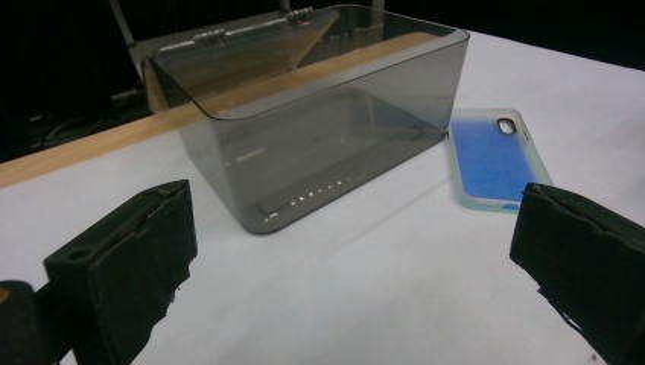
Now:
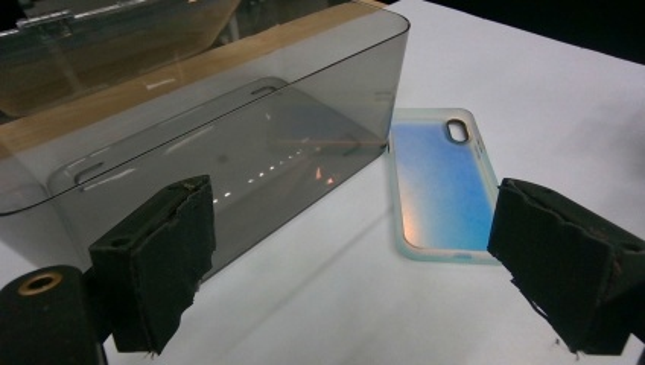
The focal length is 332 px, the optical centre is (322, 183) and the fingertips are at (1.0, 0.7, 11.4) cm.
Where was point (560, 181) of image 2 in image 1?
[599, 164]
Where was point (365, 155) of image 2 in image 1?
[429, 140]
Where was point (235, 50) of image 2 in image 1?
[316, 69]
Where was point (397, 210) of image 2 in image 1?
[457, 175]
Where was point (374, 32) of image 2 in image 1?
[437, 46]
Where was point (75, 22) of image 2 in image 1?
[226, 37]
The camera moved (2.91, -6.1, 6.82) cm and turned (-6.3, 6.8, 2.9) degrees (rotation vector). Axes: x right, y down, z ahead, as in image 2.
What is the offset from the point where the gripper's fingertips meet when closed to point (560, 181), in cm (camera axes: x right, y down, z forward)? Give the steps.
Same point in image 1: (599, 164)
Lens distortion: small
With the camera's turn undone = (599, 164) rotated by (6.3, -6.8, -2.9) degrees = (539, 118)
Parallax in y = 118 - 181 = -63 px
Pixels from centre = 118 - 183 = -65 px
Depth = (focal length * move down - pixels from centre * move ahead) / parallax = (332 * (-6.1) - (-65) * 6.82) / (-63) = (-2025.2 - (-443.3)) / (-63) = -1581.9 / (-63) = 25.1 cm
Right of the camera ≈ 18.2 cm
Down from the camera ≈ -0.1 cm
From the fingertips = (right, down, depth) - fingertips = (18.2, -0.1, 25.1) - (1.0, 0.7, 11.4) = (17.2, -0.8, 13.7) cm
Between the fingers? no
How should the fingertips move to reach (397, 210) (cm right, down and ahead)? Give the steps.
Same point in image 1: (457, 175)
Lens distortion: small
With the camera's turn undone = (457, 175) rotated by (6.3, -6.8, -2.9) degrees = (413, 134)
Parallax in y = 134 - 210 = -76 px
Pixels from centre = 134 - 183 = -49 px
Depth = (focal length * move down - pixels from centre * move ahead) / parallax = (332 * (-6.1) - (-49) * 6.82) / (-76) = (-2025.2 - (-334.18)) / (-76) = -1691.02 / (-76) = 22.3 cm
Right of the camera = (x - centre x) * depth / focal length = (397 - 322) * 22.3 / 332 = 5.0 cm
Down from the camera = (y - centre y) * depth / focal length = (210 - 183) * 22.3 / 332 = 1.8 cm
From the fingertips = (right, down, depth) - fingertips = (5.0, 1.8, 22.3) - (1.0, 0.7, 11.4) = (4.0, 1.1, 10.9) cm
Between the fingers? no
